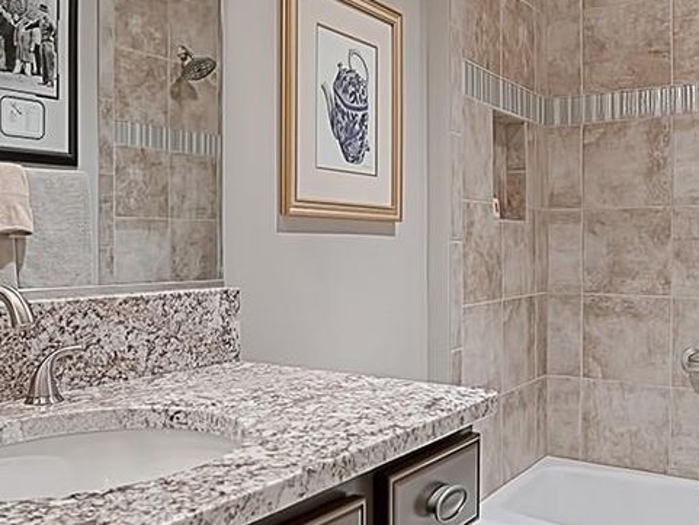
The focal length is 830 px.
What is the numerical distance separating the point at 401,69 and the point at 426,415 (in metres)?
1.32

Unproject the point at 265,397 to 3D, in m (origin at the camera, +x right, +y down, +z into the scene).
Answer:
(-0.13, 0.20, 1.24)

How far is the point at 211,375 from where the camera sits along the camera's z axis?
4.77 feet

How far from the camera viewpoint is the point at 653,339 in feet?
9.48

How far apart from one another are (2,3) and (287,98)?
26.6 inches

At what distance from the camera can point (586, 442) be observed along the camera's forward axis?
3.04 meters

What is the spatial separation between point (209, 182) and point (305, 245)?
1.14 ft

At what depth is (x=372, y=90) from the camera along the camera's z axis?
2.11m

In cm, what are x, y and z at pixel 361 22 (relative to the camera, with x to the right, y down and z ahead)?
(3, -59, 205)

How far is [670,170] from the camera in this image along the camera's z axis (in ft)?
9.31

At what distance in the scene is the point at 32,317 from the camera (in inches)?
45.6

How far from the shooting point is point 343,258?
202cm

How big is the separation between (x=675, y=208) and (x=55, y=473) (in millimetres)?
2342

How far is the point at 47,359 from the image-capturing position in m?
1.21

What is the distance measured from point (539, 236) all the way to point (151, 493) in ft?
8.06

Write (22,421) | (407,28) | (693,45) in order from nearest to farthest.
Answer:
(22,421) → (407,28) → (693,45)

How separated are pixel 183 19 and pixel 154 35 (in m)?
0.08

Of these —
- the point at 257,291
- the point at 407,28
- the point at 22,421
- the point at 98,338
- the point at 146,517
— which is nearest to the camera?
the point at 146,517

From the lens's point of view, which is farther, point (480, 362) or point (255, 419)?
point (480, 362)

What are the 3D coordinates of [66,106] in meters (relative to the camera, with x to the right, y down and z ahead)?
(-0.46, -0.25, 1.34)

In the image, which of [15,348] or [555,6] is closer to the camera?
[15,348]

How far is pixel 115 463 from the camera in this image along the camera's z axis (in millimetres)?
1137
